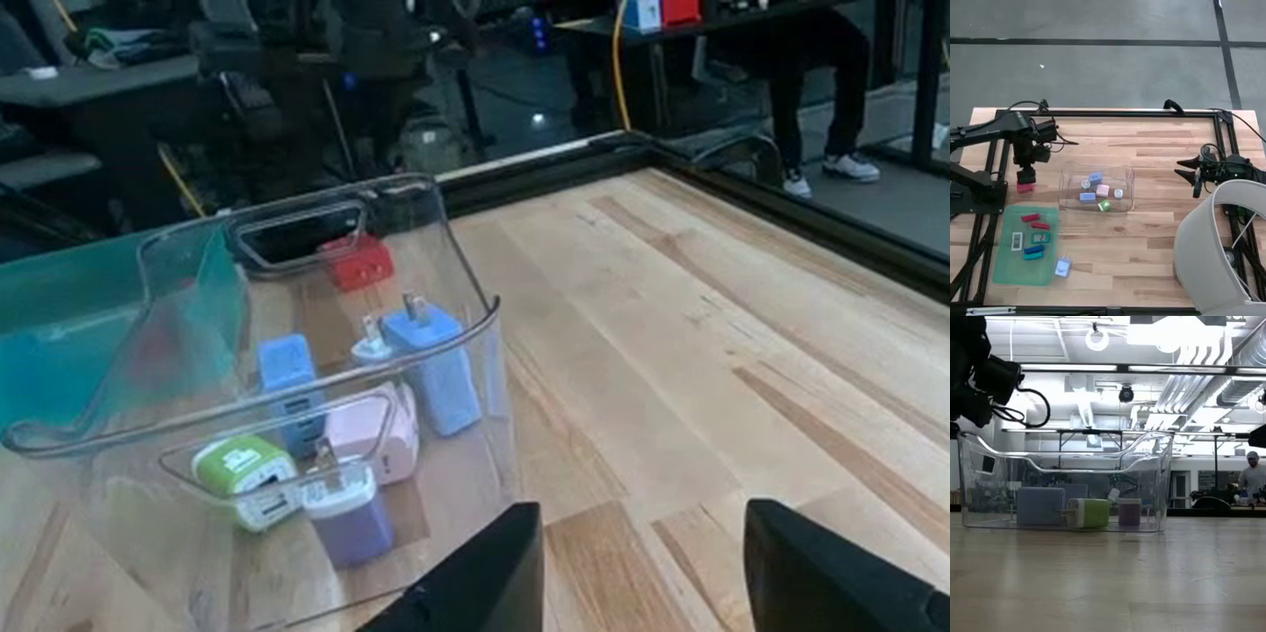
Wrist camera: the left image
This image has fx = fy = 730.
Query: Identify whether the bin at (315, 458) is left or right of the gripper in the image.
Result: left
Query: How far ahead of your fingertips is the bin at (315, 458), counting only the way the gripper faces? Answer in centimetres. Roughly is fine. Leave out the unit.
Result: 15
